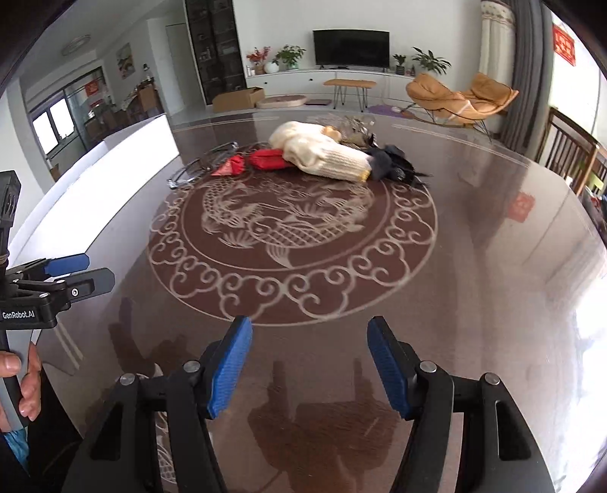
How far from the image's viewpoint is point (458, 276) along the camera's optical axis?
17.9 centimetres

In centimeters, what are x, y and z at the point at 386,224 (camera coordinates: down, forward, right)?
(-3.6, 22.4, 7.9)

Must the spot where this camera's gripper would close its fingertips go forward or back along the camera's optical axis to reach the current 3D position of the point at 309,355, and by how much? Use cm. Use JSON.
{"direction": "forward", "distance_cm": 2.3}

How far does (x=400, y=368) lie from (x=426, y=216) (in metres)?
0.203

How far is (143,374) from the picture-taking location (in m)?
0.143

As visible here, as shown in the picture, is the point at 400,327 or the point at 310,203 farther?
the point at 310,203

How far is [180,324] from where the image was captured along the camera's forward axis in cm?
17.3

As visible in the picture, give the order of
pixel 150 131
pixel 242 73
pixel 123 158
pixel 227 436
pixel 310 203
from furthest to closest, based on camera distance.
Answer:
pixel 242 73 > pixel 150 131 > pixel 123 158 > pixel 310 203 > pixel 227 436

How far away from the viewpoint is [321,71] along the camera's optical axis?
6.709 feet

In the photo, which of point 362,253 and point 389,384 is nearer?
point 389,384

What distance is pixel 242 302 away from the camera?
183 mm

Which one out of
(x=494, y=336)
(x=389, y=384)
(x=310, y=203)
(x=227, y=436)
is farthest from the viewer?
(x=310, y=203)

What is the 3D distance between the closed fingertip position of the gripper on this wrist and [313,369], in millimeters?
41

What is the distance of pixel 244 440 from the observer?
0.116 metres

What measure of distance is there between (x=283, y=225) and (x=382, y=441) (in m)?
0.209

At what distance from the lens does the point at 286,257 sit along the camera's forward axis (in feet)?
0.683

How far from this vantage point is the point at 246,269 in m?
0.204

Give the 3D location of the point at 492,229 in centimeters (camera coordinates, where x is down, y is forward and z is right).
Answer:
(-3.7, 21.0, 21.9)

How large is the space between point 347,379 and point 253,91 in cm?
313.4

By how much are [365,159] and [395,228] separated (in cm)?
9.6

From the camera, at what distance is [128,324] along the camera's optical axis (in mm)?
174

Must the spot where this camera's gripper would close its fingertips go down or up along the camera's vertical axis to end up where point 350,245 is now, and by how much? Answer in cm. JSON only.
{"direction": "up", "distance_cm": 5.0}

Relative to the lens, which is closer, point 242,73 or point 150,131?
point 150,131

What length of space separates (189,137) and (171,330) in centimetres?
52.4

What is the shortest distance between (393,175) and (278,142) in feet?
0.546

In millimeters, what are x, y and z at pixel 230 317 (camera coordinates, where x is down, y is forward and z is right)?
(45, 175, -62)

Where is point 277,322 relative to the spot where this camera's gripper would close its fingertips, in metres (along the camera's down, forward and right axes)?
(0.010, 0.041, -0.024)
